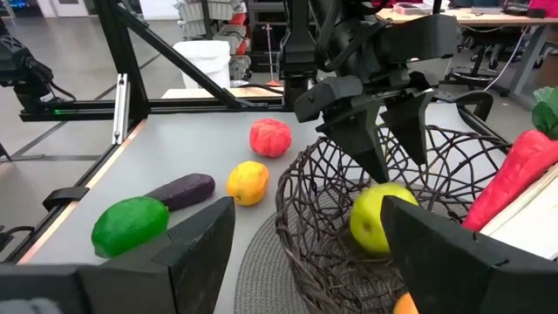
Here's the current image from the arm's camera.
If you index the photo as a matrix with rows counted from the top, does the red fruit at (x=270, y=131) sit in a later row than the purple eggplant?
No

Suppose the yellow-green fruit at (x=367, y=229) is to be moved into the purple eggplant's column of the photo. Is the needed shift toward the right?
No

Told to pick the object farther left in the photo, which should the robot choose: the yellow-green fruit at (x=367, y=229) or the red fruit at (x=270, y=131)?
The red fruit

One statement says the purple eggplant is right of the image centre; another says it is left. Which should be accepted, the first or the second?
The second

